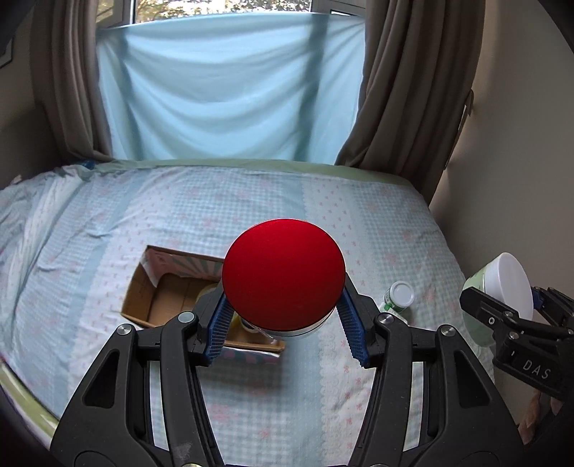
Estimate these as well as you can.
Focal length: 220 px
Q: The red-lidded jar near (283, 274) is how far from the camera? I need it in m. No need to be exact.
A: It's about 0.09m away.
Q: Does the camera see the spot at pixel (176, 173) at a greater distance than the spot at pixel (151, 204)?
A: Yes.
Q: Find the distance between the bed near (250, 201) and the camera. I need it in m. No need to be exact.
A: Its depth is about 0.68m.
